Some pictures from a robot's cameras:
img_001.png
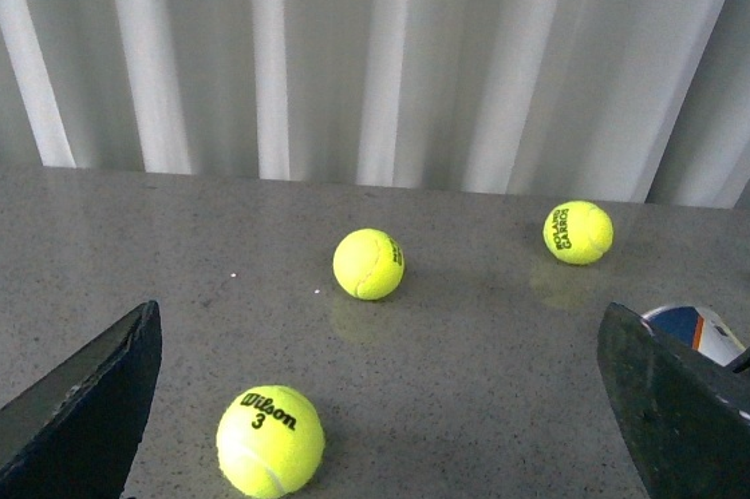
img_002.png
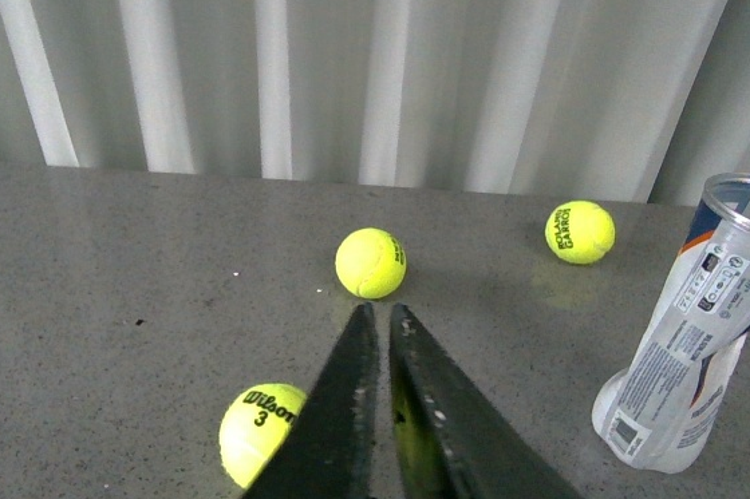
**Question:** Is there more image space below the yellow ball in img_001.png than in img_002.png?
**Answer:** no

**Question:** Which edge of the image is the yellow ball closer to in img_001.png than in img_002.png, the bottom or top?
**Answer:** bottom

